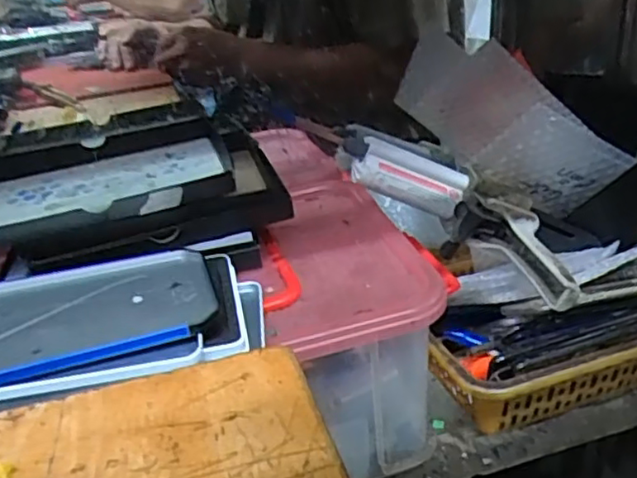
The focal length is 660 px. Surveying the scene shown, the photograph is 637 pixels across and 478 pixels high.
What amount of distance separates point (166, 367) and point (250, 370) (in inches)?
1.78

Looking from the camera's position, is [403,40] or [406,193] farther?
[403,40]

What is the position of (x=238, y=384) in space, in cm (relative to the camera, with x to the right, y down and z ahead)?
(-3.8, 6.9, 31.3)

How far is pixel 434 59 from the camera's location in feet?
1.886

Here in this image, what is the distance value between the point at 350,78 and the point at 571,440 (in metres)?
0.569

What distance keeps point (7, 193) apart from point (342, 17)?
1.284 feet

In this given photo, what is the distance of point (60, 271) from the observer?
0.407 meters

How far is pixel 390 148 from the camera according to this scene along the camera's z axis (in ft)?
1.809

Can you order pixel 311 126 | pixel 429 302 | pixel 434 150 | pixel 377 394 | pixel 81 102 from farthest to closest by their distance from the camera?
pixel 81 102 > pixel 434 150 > pixel 311 126 > pixel 377 394 > pixel 429 302

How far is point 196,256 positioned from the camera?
1.404 feet

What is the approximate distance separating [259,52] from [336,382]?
0.563 meters

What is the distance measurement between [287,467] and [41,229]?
23.5 centimetres

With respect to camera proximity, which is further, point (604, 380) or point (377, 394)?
point (604, 380)

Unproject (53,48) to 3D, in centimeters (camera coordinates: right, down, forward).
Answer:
(-36.3, -26.0, 90.4)

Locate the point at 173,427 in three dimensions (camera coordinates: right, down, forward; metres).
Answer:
(-0.064, 0.083, 0.290)

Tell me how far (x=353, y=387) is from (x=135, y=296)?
0.157 meters

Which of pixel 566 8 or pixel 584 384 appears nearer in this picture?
pixel 584 384

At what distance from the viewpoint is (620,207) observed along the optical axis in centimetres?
56.5

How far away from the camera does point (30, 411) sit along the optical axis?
1.004ft

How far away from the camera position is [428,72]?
565 millimetres

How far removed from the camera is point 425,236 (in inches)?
27.10

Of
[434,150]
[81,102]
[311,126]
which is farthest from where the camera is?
[81,102]

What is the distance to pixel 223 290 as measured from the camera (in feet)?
1.351
